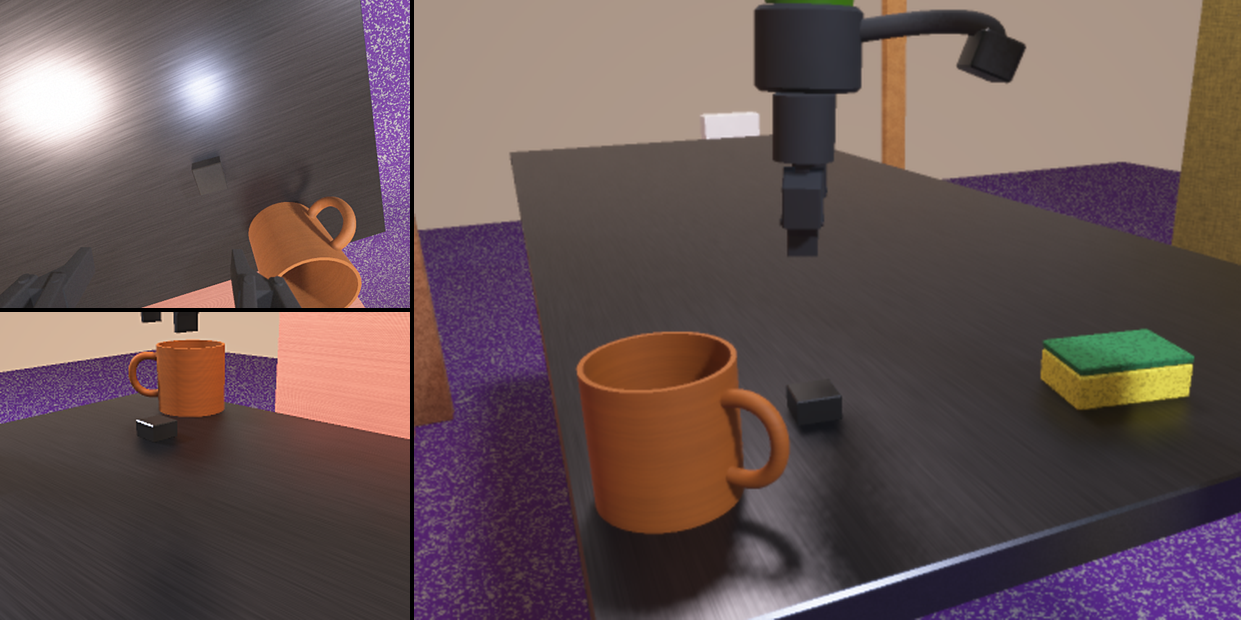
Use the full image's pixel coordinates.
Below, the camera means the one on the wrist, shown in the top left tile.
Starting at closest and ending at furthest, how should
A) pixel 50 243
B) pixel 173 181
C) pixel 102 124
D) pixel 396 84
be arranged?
pixel 102 124
pixel 173 181
pixel 50 243
pixel 396 84

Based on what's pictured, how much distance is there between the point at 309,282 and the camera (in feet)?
0.810

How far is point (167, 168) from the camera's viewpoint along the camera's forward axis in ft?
0.787

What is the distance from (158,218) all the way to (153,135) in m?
0.103

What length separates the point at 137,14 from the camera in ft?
0.616

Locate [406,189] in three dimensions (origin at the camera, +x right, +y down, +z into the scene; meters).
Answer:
(1.016, 0.178, 1.114)

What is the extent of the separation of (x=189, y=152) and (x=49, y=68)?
14.7 centimetres

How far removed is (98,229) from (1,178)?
0.113m

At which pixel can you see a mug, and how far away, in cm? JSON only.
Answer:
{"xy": [303, 242], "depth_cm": 20.2}

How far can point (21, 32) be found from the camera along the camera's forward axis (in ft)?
0.625

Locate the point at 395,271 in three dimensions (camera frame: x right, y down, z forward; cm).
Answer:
(114.1, 70.2, 132.5)

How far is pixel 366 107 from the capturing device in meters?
0.221

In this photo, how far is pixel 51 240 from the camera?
0.271m

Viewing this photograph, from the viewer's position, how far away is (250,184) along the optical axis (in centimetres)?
25.0

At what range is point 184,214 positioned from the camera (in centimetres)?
26.2

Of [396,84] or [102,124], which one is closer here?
[102,124]

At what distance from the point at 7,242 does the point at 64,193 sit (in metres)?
0.106

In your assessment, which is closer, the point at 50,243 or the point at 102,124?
the point at 102,124
